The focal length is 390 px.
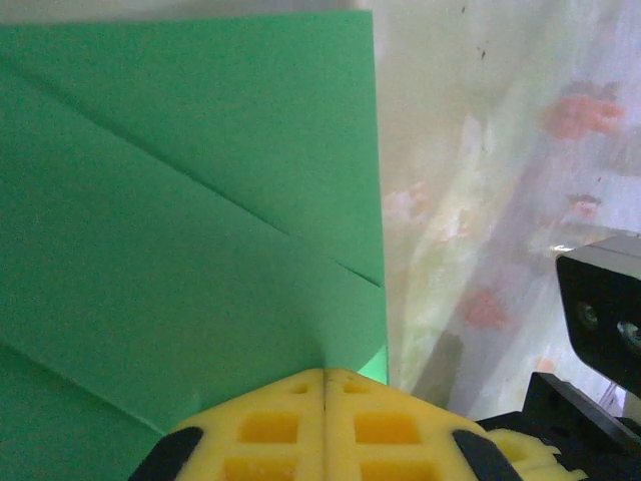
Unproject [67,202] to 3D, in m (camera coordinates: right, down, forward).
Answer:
(-0.033, -0.005, 0.051)

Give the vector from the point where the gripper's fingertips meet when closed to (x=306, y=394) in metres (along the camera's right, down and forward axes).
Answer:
(-0.004, 0.000, -0.019)

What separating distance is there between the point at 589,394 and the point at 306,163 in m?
0.450

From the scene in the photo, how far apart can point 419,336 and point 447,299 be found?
1.7 cm

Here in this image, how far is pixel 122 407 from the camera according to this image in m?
0.062

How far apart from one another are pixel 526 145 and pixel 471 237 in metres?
0.049

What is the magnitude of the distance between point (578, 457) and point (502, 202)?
8.7cm

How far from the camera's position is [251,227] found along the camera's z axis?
0.072 m

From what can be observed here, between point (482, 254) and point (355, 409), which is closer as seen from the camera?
point (355, 409)

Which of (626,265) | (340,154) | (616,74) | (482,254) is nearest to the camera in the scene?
(340,154)

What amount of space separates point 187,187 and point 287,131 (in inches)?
0.87

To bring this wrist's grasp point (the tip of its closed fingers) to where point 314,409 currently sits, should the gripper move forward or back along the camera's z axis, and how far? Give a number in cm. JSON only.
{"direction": "back", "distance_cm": 2.5}

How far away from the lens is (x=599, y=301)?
0.122m

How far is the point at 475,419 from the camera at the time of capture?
0.179 m

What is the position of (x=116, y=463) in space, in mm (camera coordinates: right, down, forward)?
(-33, 36, 63)

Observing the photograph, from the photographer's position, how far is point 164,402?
6.7 centimetres

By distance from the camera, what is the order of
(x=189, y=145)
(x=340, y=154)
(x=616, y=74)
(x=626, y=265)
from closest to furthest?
1. (x=189, y=145)
2. (x=340, y=154)
3. (x=626, y=265)
4. (x=616, y=74)

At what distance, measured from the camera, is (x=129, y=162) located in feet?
0.180

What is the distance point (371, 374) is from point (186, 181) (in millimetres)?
75

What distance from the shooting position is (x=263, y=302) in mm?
77

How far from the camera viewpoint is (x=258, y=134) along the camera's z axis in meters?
0.069

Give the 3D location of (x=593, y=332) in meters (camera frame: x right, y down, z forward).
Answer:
(0.090, 0.030, 0.129)

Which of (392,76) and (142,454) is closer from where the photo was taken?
(142,454)

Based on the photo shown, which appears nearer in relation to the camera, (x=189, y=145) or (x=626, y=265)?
(x=189, y=145)

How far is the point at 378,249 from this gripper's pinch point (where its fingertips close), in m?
0.031

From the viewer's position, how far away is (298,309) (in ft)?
0.277

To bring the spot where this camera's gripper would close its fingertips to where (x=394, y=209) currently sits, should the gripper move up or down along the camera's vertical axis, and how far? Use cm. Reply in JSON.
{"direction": "up", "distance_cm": 3.8}
